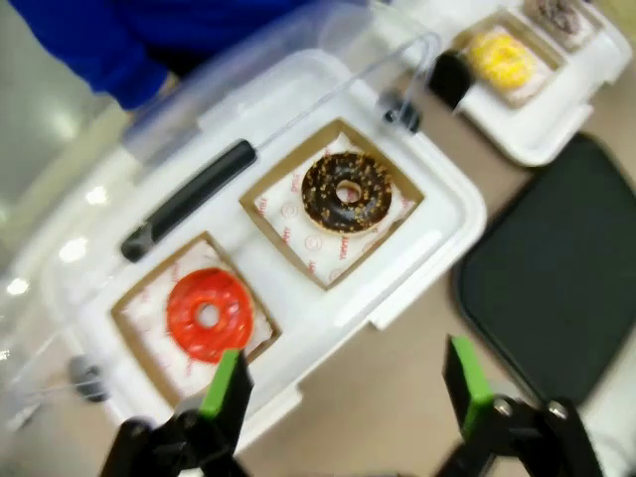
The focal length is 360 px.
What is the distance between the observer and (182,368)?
1.144 ft

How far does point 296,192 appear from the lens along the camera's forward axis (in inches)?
15.17

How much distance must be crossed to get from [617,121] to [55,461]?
97.8 cm

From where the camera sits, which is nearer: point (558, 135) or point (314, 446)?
point (314, 446)

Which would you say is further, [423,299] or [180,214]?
[423,299]

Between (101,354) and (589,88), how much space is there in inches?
30.33

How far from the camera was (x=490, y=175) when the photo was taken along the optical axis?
0.396 metres

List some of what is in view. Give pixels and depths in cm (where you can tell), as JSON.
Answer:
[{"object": "chocolate donut", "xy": [347, 192], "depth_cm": 37.3}, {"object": "glossy red ring", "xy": [210, 314]}, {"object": "black tray", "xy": [566, 269], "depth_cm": 37.0}]

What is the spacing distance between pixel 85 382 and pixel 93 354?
0.145ft

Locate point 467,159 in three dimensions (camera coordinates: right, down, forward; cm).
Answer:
(18.0, -10.1, 40.0)

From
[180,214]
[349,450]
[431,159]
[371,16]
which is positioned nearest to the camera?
[180,214]

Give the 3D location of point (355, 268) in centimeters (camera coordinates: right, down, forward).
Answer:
(3.8, 2.6, 36.9)

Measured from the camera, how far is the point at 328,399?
347 mm

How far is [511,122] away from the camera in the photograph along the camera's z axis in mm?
404

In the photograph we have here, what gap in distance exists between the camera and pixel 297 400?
0.320 m

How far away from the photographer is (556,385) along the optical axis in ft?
1.122

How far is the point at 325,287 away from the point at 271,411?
133 millimetres

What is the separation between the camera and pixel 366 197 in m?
0.353
